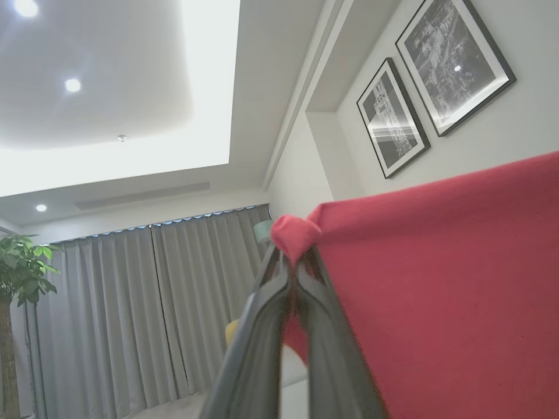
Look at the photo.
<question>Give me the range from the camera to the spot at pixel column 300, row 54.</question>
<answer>About 224.2 cm</answer>
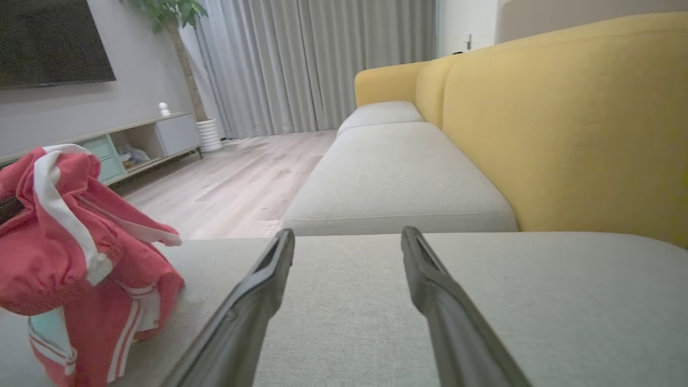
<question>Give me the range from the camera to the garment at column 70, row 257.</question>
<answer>About 19.5 cm</answer>
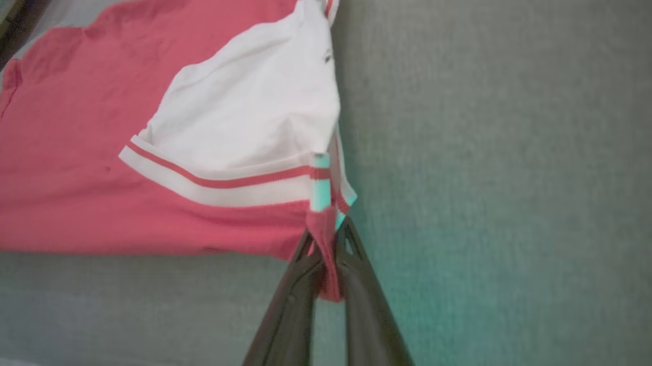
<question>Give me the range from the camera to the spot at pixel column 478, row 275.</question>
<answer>About 10.9 cm</answer>
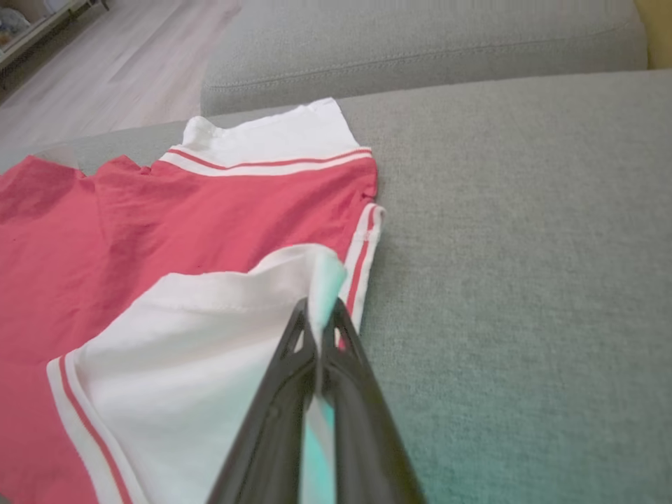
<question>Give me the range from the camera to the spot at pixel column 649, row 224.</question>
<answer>About 16.7 cm</answer>
